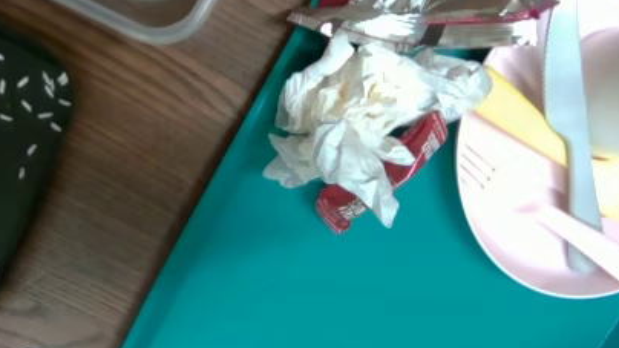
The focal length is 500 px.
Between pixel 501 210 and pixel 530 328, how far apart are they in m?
0.09

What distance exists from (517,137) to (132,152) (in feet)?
0.69

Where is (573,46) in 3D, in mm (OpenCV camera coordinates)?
(137, -66, 267)

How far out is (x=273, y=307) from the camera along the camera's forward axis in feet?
0.96

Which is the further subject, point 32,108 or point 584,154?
point 584,154

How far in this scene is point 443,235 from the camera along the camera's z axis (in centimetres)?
30.5

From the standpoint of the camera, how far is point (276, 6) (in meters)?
0.27

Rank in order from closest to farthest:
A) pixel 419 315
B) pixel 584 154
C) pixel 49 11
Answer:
pixel 49 11, pixel 584 154, pixel 419 315

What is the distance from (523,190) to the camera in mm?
302

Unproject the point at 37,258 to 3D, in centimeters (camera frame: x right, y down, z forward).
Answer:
(-15.0, 4.6, 26.5)

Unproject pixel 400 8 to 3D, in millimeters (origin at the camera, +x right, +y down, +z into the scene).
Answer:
(42, -77, 237)

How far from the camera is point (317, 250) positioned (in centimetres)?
29.2

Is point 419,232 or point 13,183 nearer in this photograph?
point 13,183

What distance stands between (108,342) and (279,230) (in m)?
0.12

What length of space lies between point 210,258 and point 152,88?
99mm

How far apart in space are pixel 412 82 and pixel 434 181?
8.9 cm

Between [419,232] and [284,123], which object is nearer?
[284,123]

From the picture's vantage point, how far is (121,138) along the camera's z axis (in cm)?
26.4

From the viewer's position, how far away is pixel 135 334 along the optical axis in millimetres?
270

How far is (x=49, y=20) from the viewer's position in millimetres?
249

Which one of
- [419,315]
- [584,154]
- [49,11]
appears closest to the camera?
[49,11]

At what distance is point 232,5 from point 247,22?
1.1cm

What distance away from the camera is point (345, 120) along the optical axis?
0.21 metres
